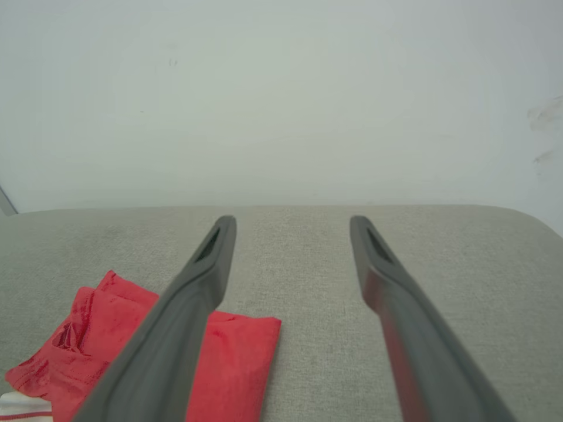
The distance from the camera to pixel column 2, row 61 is 63.8 centimeters.
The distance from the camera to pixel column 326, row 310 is 30.7 centimeters.
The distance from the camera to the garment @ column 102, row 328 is 27.3 centimeters.
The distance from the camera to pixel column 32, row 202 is 86.4 centimeters.
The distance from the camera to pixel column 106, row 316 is 27.9 centimeters.
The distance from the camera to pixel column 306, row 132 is 61.3 centimeters.
